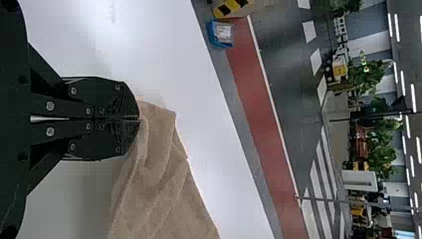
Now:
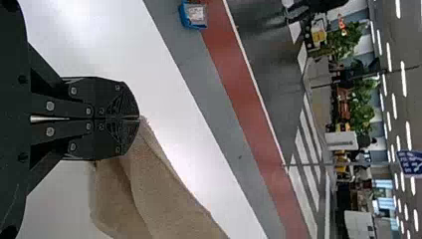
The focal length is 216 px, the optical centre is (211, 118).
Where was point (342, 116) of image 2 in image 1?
[360, 154]
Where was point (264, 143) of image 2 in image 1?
[278, 171]
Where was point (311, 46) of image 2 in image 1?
[331, 79]
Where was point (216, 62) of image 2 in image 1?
[238, 81]
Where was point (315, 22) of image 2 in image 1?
[336, 56]
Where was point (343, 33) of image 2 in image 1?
[365, 70]
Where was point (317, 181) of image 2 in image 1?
[331, 220]
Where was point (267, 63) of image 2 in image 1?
[287, 90]
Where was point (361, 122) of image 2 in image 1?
[381, 164]
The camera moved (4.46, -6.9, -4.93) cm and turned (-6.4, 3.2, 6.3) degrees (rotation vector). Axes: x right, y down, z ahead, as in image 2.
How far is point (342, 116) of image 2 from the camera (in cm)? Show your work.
In image 1: (360, 154)
Lens distortion: small
With the camera's turn undone = (360, 154) rotated by (6.4, -3.2, -6.3) degrees = (343, 114)
Shift in y = 114 - 116 = -2 px, too small to triangulate
Depth by eye: about 933.8 cm
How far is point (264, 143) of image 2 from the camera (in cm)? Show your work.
In image 1: (278, 171)
Lens distortion: small
With the camera's turn undone = (278, 171) rotated by (6.4, -3.2, -6.3) degrees = (268, 139)
Shift in x = 268 - 264 = 4 px, too small to triangulate
Depth by eye: about 312.1 cm
